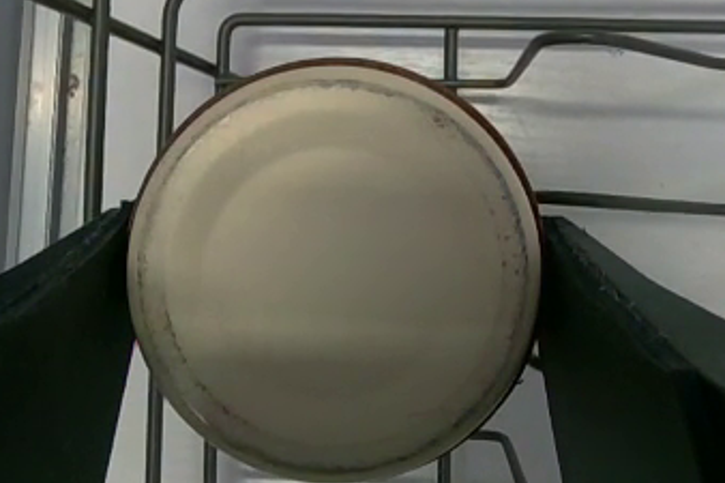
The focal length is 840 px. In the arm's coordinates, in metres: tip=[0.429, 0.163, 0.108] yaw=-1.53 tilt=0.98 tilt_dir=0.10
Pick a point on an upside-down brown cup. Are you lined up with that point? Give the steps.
Upside-down brown cup: at (329, 267)
Spot straight below the gripper: (338, 231)
Gap right in the picture ~ 0.003 m
Gap up in the picture ~ -0.004 m
Picture right, in the arm's axes = (cos(yaw), sin(yaw)) = (cos(-1.53), sin(-1.53)) = (0.041, -0.999)
Picture up, in the arm's axes = (-sin(yaw), cos(yaw)) = (0.999, 0.041)
Move = gap right * picture right + gap up * picture up = 0.003 * (0.041, -0.999) + (-0.004) * (0.999, 0.041) = (-0.004, -0.003) m
Target = tip + move = (0.429, 0.163) + (-0.004, -0.003) = (0.425, 0.160) m
Distance to move = sqrt((-0.004)**2 + (-0.003)**2) = 0.005 m
Lined up (within 0.02 m)? 0.005 < 0.02, so yes
